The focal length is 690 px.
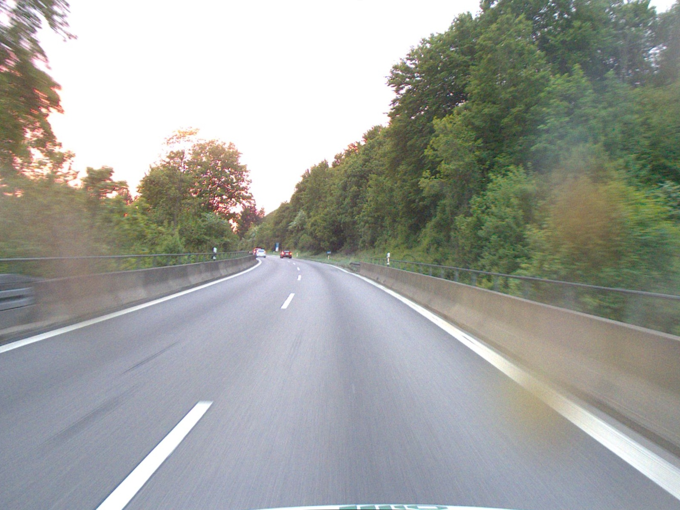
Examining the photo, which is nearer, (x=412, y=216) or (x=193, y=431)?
(x=193, y=431)

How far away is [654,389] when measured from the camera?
6288mm

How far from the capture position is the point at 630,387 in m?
6.66

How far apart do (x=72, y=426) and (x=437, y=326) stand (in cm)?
938

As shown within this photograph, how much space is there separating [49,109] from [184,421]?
1415cm

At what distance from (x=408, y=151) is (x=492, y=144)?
9761 mm

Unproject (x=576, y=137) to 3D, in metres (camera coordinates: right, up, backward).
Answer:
(13.90, 6.58, -39.97)

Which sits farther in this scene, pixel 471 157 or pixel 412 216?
pixel 412 216

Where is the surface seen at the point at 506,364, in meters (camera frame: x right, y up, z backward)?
(2.33, -1.46, -9.56)

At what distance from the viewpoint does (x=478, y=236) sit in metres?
42.1

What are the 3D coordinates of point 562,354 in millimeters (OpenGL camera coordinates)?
(2840, -1203, -8686)

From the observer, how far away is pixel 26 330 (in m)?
12.2

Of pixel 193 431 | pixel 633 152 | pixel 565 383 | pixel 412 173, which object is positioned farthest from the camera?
pixel 412 173

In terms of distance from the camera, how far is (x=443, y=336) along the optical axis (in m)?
12.5

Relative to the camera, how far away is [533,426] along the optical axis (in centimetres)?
621

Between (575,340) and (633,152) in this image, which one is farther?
(633,152)

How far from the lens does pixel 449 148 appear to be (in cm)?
4677

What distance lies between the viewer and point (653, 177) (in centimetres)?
4336

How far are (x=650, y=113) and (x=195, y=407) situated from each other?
49.7 metres

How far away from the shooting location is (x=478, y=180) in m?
46.6

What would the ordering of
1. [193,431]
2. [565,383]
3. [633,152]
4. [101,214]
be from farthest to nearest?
[633,152]
[101,214]
[565,383]
[193,431]

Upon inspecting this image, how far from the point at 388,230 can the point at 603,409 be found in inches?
2619

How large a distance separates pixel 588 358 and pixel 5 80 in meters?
14.8
